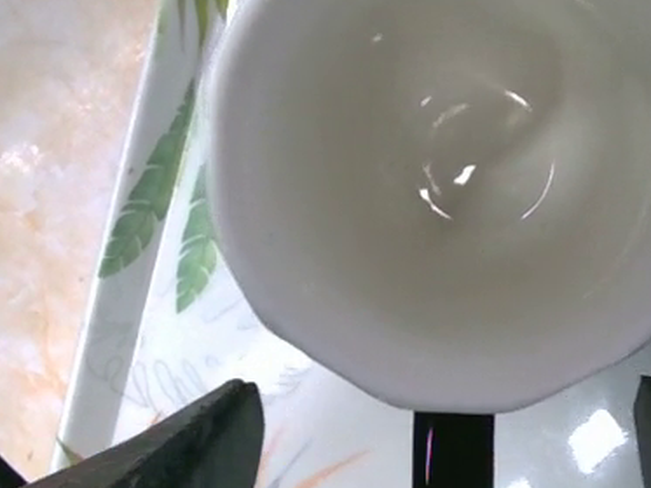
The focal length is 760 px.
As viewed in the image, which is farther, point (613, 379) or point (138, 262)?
point (138, 262)

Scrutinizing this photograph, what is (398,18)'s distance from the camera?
0.132 m

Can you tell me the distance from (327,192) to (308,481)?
0.147 meters

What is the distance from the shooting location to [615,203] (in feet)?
0.415

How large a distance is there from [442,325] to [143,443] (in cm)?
5.0

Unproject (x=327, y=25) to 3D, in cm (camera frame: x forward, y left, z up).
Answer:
(12.6, -0.1, 3.5)

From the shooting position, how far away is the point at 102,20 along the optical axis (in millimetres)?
251

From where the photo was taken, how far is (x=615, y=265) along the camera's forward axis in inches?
4.75

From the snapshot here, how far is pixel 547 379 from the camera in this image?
0.116m

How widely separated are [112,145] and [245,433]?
0.473ft

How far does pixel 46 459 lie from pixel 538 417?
0.557ft

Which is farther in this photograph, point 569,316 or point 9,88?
point 9,88

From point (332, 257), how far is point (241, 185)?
0.019 meters

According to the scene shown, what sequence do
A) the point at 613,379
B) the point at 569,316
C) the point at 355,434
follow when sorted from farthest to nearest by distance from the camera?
the point at 355,434
the point at 613,379
the point at 569,316

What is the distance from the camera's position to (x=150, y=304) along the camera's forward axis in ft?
0.835

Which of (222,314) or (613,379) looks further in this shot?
(222,314)

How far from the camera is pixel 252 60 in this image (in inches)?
4.72

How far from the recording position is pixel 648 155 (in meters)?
0.118

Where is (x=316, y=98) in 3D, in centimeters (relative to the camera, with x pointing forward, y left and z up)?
(13.1, 0.1, 2.4)

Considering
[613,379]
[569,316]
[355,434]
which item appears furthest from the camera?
[355,434]

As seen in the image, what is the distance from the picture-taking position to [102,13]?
9.88 inches

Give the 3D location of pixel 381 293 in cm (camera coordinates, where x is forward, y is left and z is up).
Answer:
(12.9, -1.0, -0.9)

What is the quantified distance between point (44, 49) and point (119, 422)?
0.396 feet
